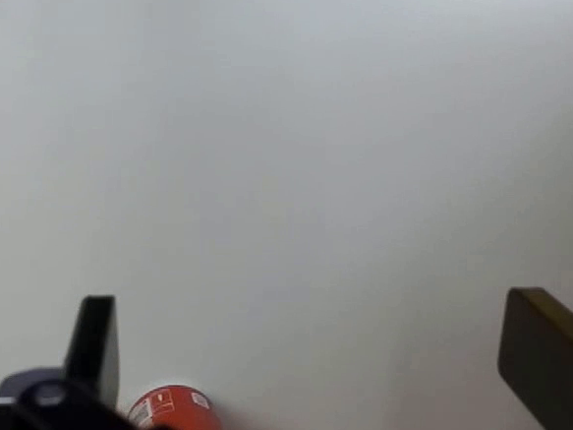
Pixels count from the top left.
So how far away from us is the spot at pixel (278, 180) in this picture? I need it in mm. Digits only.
402

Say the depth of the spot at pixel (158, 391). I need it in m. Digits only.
0.406

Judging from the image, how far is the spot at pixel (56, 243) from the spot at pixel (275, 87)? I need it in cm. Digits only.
14.4

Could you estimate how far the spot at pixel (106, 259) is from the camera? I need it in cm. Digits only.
38.5

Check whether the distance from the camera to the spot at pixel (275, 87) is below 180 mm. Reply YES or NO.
NO

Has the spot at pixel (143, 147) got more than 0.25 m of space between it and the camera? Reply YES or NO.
YES

